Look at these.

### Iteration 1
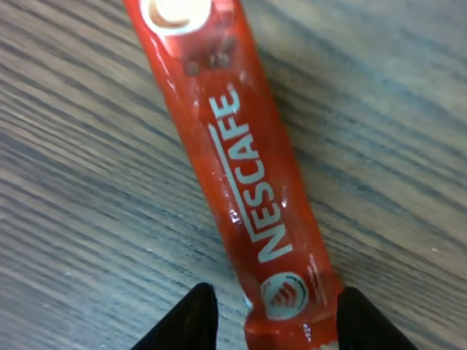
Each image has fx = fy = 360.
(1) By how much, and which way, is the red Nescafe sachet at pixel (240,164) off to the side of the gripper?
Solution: 10mm to the left, approximately.

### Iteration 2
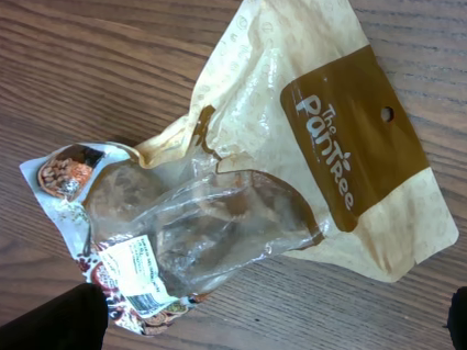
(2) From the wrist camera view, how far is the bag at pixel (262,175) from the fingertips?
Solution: Estimated at 83mm.
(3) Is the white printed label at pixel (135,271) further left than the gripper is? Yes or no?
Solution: Yes.
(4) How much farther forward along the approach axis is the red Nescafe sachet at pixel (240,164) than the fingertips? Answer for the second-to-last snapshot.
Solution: Approximately 13mm.
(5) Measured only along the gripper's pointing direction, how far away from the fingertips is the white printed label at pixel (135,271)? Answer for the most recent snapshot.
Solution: It's 83mm.
